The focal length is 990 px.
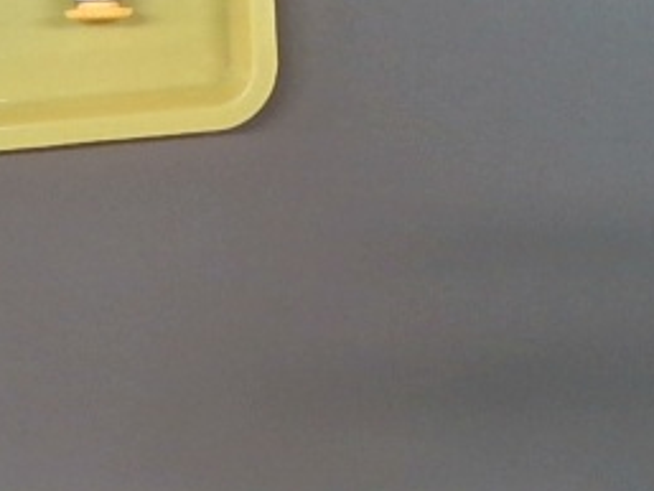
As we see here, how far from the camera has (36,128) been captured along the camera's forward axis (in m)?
0.56

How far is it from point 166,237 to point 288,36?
0.14 metres

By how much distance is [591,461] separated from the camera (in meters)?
0.70

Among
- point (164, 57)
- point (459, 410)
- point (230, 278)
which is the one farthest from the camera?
point (459, 410)

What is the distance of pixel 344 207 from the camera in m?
0.63

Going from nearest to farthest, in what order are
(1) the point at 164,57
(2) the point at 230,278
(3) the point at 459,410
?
(1) the point at 164,57
(2) the point at 230,278
(3) the point at 459,410

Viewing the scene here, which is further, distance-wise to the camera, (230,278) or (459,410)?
(459,410)

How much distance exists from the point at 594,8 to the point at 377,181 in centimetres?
15.9

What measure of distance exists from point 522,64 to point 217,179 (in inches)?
7.65

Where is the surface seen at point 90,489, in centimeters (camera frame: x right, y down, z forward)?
(-16.1, 16.7, 65.2)

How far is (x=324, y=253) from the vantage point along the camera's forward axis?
63.4 centimetres

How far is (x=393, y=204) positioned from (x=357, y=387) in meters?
0.12

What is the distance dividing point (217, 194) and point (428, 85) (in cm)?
14.3

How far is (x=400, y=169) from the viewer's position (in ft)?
2.06

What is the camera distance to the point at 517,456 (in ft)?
2.28

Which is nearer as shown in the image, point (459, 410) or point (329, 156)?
point (329, 156)

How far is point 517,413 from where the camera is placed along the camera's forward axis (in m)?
0.69

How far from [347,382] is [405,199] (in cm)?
12.7

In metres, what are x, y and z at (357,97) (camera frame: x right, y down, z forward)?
(0.016, -0.089, 0.612)

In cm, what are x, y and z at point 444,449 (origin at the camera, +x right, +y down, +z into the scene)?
(7.7, 13.8, 68.4)

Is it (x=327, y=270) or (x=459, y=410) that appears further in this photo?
(x=459, y=410)

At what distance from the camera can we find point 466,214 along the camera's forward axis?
2.107 feet

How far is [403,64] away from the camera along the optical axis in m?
0.61
